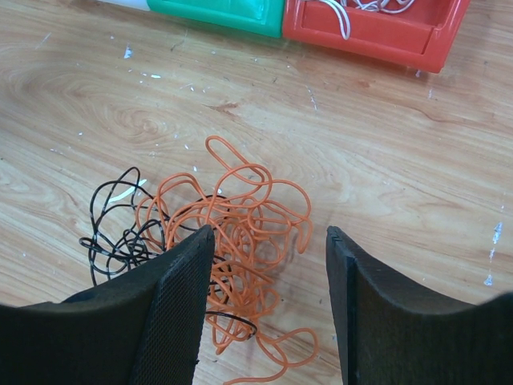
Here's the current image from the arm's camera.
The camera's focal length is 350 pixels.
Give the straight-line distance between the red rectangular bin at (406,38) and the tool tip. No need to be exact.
Around 7 inches to the red rectangular bin.
